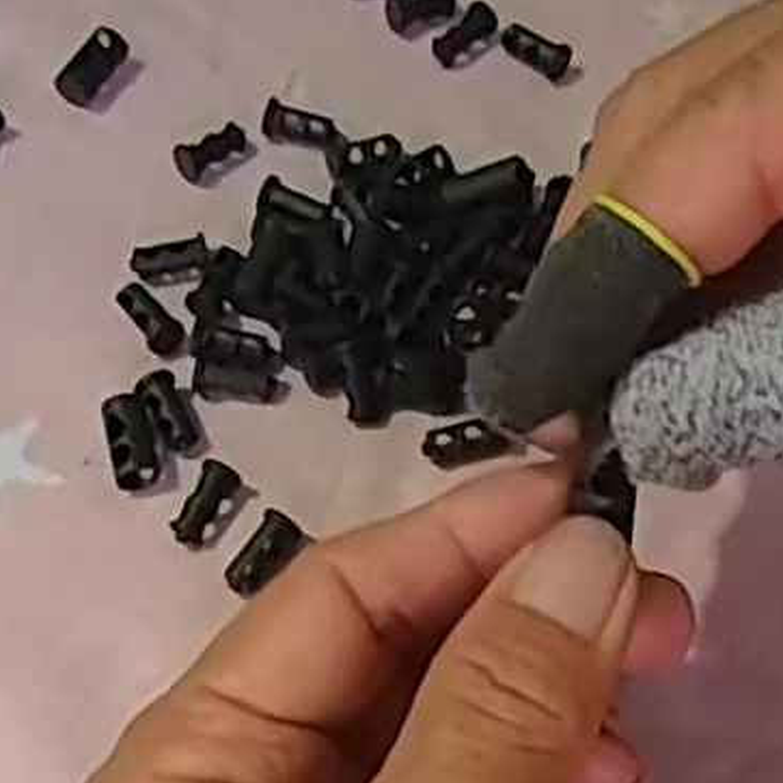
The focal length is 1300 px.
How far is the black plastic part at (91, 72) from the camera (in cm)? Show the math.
Opposite edges: (118, 32), (65, 101)
Physical size ≈ 2.0 cm
Size in pixels = sqrt((118 - 65)^2 + (101 - 32)^2) = 87 px
Depth = focal length * physical size / size in pixels = 1300 * 2.0 / 87 = 29.9 cm
